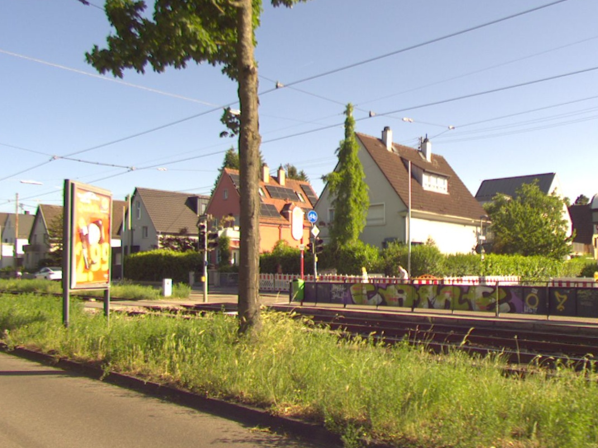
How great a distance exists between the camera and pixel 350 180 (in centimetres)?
3273

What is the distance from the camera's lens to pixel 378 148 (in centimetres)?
4199

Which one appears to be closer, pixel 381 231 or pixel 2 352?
pixel 2 352

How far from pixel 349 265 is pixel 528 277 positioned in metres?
14.3

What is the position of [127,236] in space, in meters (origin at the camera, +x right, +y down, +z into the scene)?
(-15.89, 1.25, 54.65)

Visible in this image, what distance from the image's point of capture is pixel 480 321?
1475cm

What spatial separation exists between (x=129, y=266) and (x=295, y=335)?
46.5 m

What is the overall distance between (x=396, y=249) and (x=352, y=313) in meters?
18.4

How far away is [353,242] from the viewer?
3202 cm

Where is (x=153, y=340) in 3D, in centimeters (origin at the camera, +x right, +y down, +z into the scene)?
(-218, 173, 872)

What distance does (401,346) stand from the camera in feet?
33.4

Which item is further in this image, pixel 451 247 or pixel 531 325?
pixel 451 247

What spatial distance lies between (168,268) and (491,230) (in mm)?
26427

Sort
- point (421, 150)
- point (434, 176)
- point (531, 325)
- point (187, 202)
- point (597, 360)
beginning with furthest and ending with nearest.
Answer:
point (187, 202) > point (421, 150) > point (434, 176) > point (531, 325) > point (597, 360)

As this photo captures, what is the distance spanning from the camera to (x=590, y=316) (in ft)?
41.7

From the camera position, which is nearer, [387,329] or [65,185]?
[65,185]

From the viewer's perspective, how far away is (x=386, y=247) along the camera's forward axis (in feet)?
117

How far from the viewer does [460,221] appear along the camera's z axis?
4055 centimetres

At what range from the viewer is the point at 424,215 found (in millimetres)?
37746

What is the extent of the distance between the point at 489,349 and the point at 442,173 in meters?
37.2

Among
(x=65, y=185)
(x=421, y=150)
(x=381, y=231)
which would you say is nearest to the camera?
(x=65, y=185)

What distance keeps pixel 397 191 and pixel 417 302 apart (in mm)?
22350

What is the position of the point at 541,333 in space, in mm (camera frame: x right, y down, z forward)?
(5386, 2359, 11715)
